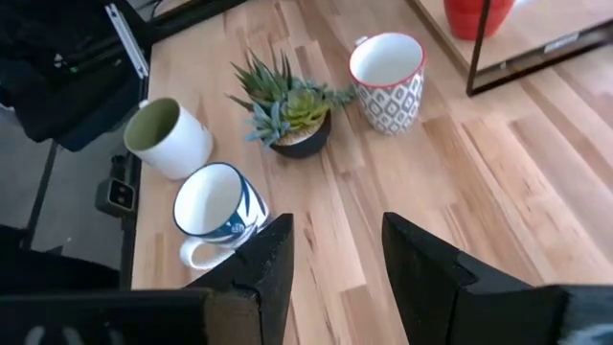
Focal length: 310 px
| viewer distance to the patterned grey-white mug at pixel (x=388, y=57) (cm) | 37.9 |
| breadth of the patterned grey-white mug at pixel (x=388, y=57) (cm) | 7.6 |
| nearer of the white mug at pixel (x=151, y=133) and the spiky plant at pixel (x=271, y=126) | spiky plant |
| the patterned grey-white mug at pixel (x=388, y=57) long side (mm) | 123 |
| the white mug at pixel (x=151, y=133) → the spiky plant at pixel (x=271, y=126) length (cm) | 22.8 |
